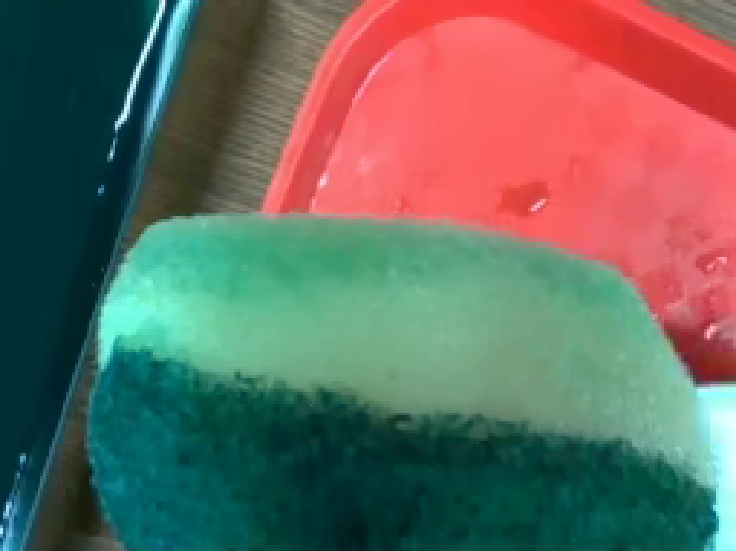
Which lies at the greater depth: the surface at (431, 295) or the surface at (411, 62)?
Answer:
The surface at (411, 62) is further.
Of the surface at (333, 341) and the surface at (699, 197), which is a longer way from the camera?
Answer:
The surface at (699, 197) is deeper.
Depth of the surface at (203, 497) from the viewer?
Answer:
Around 6.5 cm.
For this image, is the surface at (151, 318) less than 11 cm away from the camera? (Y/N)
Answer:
Y
